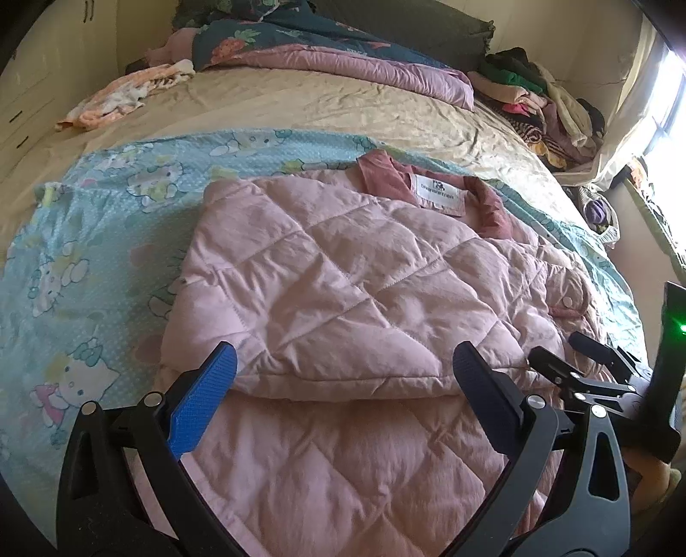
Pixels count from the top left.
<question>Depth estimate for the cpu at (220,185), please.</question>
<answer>no cpu visible</answer>
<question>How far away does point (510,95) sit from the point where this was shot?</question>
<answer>104.0cm</answer>
